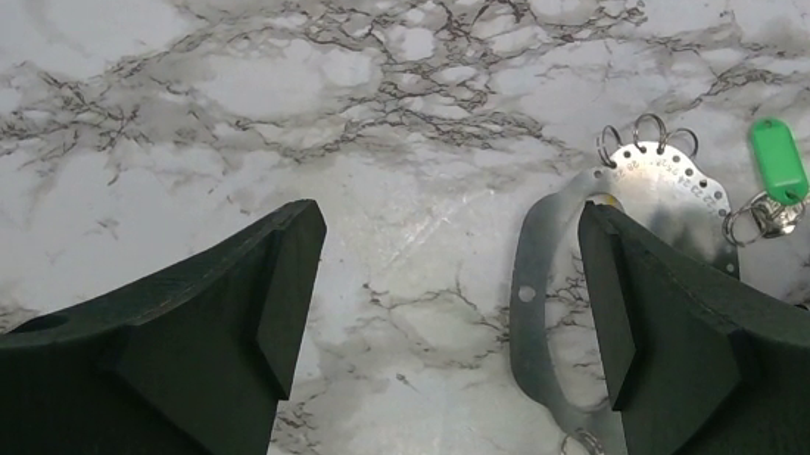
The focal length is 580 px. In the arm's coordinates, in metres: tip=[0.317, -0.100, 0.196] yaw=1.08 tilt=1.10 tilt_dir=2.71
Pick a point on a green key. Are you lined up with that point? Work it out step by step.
Green key: pixel (770, 136)
Spot straight below the gripper: (500, 248)
Gap right in the image ≈ 0.149 m
Gap up in the image ≈ 0.058 m
Image right, in the arm's axes = (cos(yaw), sin(yaw)) = (cos(1.08), sin(1.08)) = (0.471, 0.882)
Image up, in the arm's axes = (-sin(yaw), cos(yaw)) = (-0.882, 0.471)
Move = gap right * image right + gap up * image up = 0.149 * (0.471, 0.882) + 0.058 * (-0.882, 0.471) = (0.019, 0.159) m
New position = tip + move = (0.317, -0.100) + (0.019, 0.159) = (0.336, 0.059) m
Distance to move = sqrt(0.019^2 + 0.159^2) = 0.160 m
Lined up (within 0.02 m)? 0.160 >= 0.02, so no
